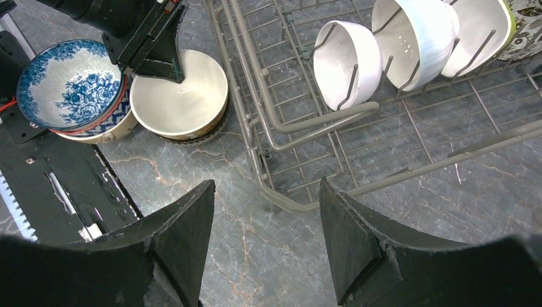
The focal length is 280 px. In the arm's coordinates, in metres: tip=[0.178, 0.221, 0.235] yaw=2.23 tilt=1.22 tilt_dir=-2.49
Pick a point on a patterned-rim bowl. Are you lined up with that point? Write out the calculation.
Patterned-rim bowl: pixel (70, 81)
Going straight down, the gripper lands at: (266, 223)
Offset right in the picture ≈ -0.256 m
Offset up in the picture ≈ 0.174 m
Picture right, in the arm's axes = (cos(yaw), sin(yaw)) = (cos(2.23), sin(2.23)) = (-0.612, 0.790)
Picture up, in the arm's axes = (-sin(yaw), cos(yaw)) = (-0.790, -0.612)
Move = offset right * picture right + offset up * picture up = -0.256 * (-0.612, 0.790) + 0.174 * (-0.790, -0.612) = (0.019, -0.309) m
Target = tip + move = (0.178, 0.221) + (0.019, -0.309) = (0.197, -0.088) m
Length of the move = sqrt(0.019^2 + (-0.309)^2) = 0.310 m
Lined up (within 0.02 m)? 0.310 >= 0.02, so no
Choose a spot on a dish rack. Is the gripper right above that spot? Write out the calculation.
Dish rack: pixel (373, 144)
Going straight down, the gripper lands at: (266, 223)
Offset right in the picture ≈ 0.155 m
Offset up in the picture ≈ 0.112 m
Picture right, in the arm's axes = (cos(yaw), sin(yaw)) = (cos(2.23), sin(2.23)) = (-0.612, 0.790)
Picture up, in the arm's axes = (-sin(yaw), cos(yaw)) = (-0.790, -0.612)
Move = offset right * picture right + offset up * picture up = 0.155 * (-0.612, 0.790) + 0.112 * (-0.790, -0.612) = (-0.183, 0.054) m
Target = tip + move = (0.178, 0.221) + (-0.183, 0.054) = (-0.005, 0.275) m
Length of the move = sqrt((-0.183)^2 + 0.054^2) = 0.191 m
Lined up (within 0.02 m)? 0.191 >= 0.02, so no
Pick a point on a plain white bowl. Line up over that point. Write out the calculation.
Plain white bowl: pixel (349, 49)
Going straight down, the gripper lands at: (266, 223)
Offset right in the picture ≈ 0.101 m
Offset up in the picture ≈ 0.199 m
Picture right, in the arm's axes = (cos(yaw), sin(yaw)) = (cos(2.23), sin(2.23)) = (-0.612, 0.790)
Picture up, in the arm's axes = (-sin(yaw), cos(yaw)) = (-0.790, -0.612)
Move = offset right * picture right + offset up * picture up = 0.101 * (-0.612, 0.790) + 0.199 * (-0.790, -0.612) = (-0.219, -0.042) m
Target = tip + move = (0.178, 0.221) + (-0.219, -0.042) = (-0.041, 0.179) m
Length of the move = sqrt((-0.219)^2 + (-0.042)^2) = 0.223 m
Already lined up (within 0.02 m)? 0.223 >= 0.02, so no
